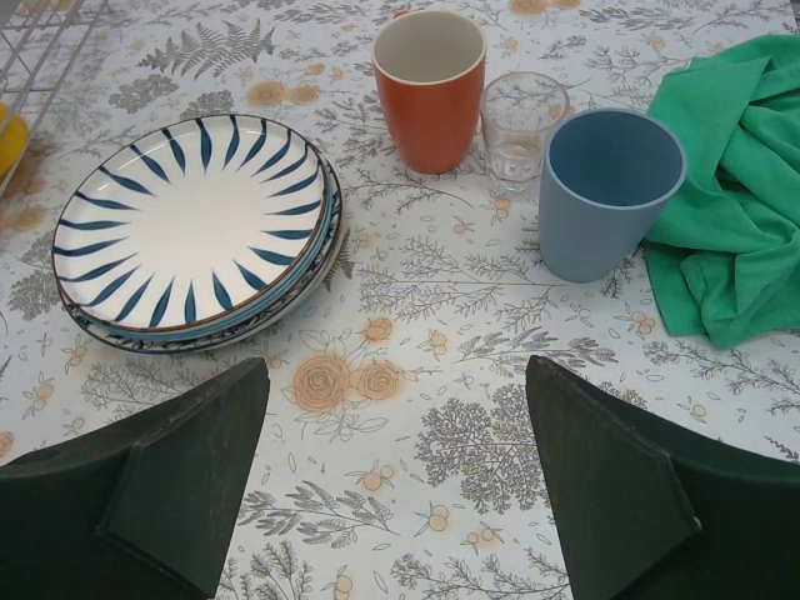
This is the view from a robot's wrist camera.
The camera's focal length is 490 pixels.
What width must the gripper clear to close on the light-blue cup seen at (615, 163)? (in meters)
~0.074 meters.
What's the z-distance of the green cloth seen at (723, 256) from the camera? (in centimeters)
~30.7 centimeters.
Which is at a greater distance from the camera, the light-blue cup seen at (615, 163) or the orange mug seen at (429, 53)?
The orange mug.
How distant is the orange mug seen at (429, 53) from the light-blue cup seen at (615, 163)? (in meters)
~0.167 meters.
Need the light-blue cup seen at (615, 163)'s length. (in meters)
~0.113 meters.
